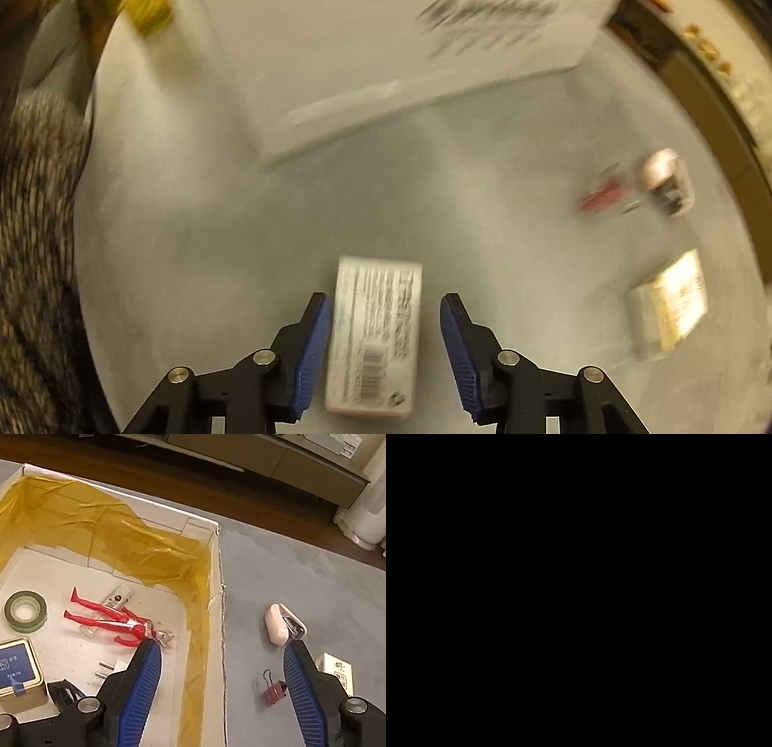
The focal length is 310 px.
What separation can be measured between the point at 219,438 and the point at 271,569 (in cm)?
106.0

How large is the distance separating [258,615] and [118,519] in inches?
9.13

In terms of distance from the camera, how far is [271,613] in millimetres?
404

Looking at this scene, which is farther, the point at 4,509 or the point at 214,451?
the point at 214,451

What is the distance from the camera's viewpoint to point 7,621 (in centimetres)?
27.9

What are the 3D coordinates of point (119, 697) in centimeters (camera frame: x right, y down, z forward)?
(-2.2, 3.2, 8.5)

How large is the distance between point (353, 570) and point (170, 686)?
0.505 meters

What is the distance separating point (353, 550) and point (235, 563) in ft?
5.146

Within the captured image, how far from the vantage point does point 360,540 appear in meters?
1.774

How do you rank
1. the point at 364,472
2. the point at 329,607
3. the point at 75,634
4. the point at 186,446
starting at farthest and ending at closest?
the point at 364,472 > the point at 186,446 > the point at 329,607 > the point at 75,634

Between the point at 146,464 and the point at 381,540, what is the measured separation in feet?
5.495

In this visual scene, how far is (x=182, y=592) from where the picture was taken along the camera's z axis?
373 mm

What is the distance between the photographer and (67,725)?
71 millimetres

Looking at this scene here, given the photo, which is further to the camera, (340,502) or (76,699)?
(340,502)

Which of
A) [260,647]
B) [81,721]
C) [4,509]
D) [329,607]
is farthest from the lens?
[329,607]

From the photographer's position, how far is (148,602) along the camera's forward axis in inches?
14.49

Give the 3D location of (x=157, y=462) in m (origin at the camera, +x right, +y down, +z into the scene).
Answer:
(-0.196, -0.672, 1.522)

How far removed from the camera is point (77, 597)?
12.40 inches

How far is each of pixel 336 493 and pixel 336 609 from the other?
53.36 inches

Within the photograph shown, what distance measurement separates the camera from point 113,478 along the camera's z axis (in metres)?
1.311

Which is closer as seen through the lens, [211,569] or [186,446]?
[211,569]

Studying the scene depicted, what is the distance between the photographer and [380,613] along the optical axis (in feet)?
1.787

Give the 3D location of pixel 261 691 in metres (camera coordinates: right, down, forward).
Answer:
(0.079, 0.121, 0.344)
